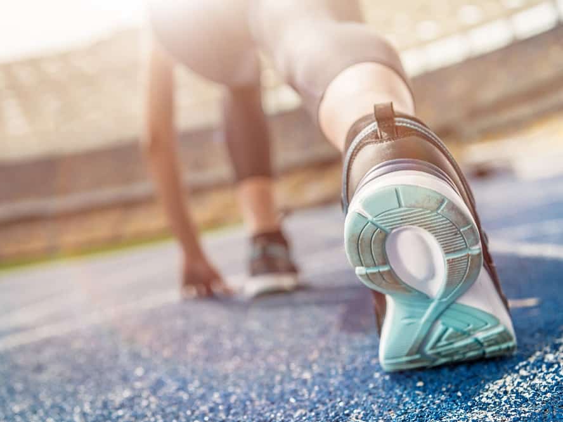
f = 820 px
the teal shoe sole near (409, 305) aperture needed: 7.7 cm
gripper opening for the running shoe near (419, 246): 9.8 cm
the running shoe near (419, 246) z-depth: 60.8 cm
